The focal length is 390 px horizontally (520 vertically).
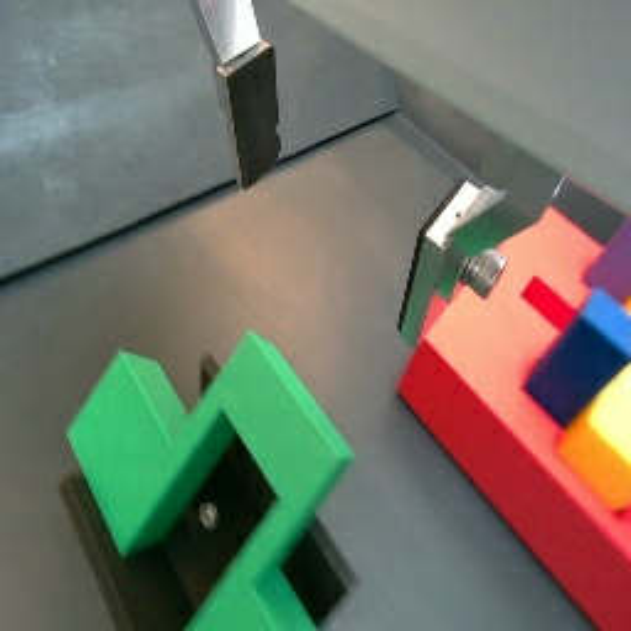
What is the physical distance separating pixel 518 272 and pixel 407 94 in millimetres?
290

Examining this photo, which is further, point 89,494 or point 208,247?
point 208,247

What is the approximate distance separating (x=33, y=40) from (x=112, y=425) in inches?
9.32

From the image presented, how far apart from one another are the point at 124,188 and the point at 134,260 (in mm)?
48

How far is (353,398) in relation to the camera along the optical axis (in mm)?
287

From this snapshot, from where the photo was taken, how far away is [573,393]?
0.23 metres

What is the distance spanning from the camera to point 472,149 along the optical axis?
490 mm

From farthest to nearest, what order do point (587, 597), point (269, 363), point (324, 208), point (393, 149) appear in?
point (393, 149) → point (324, 208) → point (587, 597) → point (269, 363)

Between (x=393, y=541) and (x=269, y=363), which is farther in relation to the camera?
(x=393, y=541)

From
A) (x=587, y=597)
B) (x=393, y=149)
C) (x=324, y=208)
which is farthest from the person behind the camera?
(x=393, y=149)

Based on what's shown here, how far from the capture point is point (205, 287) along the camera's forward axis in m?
0.31

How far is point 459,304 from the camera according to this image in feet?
0.93

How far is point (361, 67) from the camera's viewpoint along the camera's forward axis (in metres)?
0.49

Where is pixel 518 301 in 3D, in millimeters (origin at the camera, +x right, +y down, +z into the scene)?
(164, -8, 298)

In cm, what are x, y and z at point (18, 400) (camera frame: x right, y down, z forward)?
(-17.8, 4.0, 23.4)

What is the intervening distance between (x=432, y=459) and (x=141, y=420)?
0.20 metres

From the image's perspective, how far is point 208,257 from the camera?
328 mm

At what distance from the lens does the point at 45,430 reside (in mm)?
229

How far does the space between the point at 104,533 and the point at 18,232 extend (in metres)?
0.19

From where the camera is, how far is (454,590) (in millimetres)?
231

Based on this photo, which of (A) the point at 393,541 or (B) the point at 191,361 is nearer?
(A) the point at 393,541

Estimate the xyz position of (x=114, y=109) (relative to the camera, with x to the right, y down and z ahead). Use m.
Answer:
(-0.159, -0.127, 0.313)

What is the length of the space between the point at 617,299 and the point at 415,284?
0.30 metres
